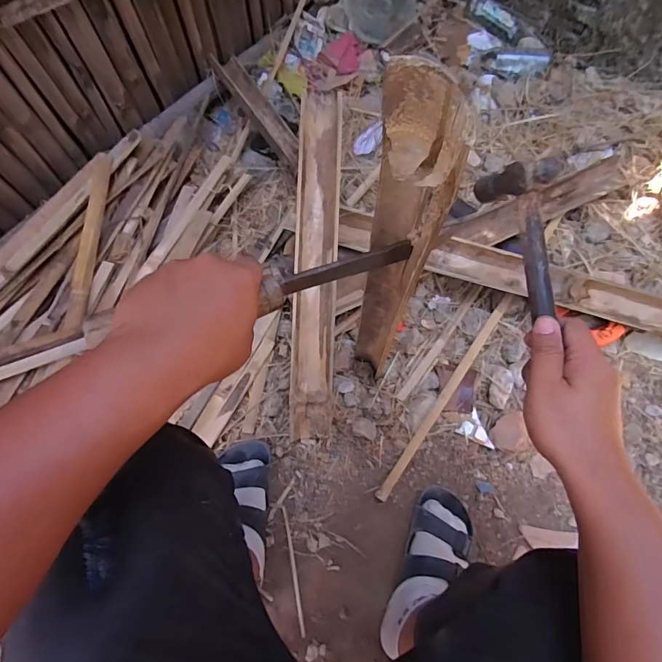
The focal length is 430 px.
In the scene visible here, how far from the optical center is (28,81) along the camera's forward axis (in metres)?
0.774

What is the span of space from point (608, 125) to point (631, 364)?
61.8 centimetres

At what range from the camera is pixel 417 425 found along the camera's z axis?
0.772 m

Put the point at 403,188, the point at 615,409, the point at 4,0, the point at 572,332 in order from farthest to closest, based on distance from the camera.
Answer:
the point at 4,0 > the point at 403,188 > the point at 572,332 > the point at 615,409

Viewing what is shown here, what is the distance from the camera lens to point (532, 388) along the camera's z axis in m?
0.319

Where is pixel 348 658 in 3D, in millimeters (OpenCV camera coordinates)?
(29, 511, 676)

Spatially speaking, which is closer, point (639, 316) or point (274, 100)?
point (639, 316)

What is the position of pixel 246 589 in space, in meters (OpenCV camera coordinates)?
(-0.078, 0.242, 0.411)

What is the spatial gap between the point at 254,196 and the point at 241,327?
0.716m

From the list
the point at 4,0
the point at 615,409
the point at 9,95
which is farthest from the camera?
the point at 9,95

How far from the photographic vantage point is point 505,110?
105.9cm

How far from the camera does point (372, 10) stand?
1162mm

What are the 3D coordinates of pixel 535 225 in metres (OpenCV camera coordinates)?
(0.166, -0.085, 0.342)

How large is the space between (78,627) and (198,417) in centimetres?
46.5

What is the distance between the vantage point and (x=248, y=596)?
1.347ft

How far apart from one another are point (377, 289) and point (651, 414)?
0.633m

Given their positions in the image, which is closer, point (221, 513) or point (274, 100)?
point (221, 513)

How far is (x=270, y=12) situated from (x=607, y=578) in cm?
133.5

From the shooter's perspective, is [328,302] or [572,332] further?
[328,302]

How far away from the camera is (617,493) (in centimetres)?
28.7

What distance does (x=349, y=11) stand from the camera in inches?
44.11

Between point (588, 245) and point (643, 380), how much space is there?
0.985 ft

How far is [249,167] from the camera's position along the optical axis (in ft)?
3.152
